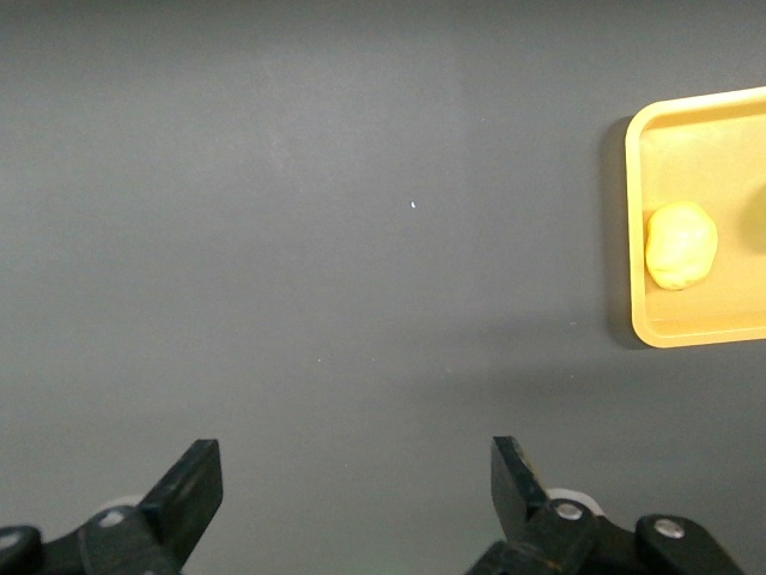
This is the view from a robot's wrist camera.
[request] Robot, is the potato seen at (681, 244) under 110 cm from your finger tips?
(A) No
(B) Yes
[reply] B
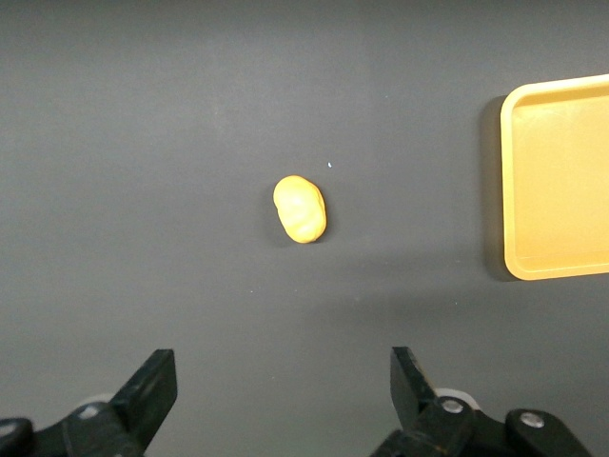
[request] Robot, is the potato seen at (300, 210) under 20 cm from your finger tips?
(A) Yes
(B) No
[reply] B
